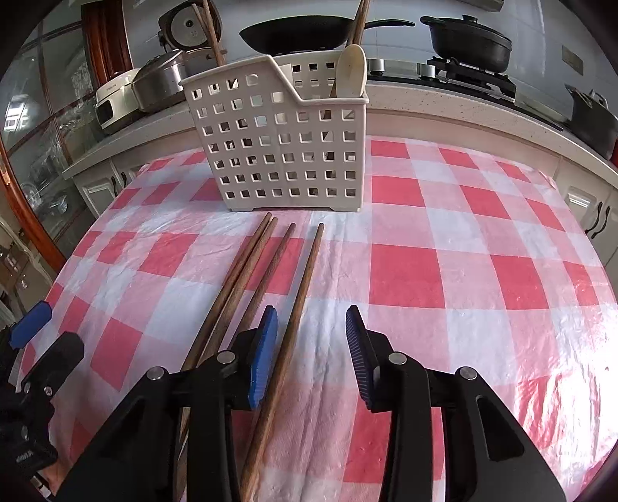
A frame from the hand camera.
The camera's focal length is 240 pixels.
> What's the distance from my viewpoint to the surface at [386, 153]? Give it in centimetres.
roughly 31.0 cm
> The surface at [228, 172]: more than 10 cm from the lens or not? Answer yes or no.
yes
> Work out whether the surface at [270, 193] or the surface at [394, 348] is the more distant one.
the surface at [270, 193]
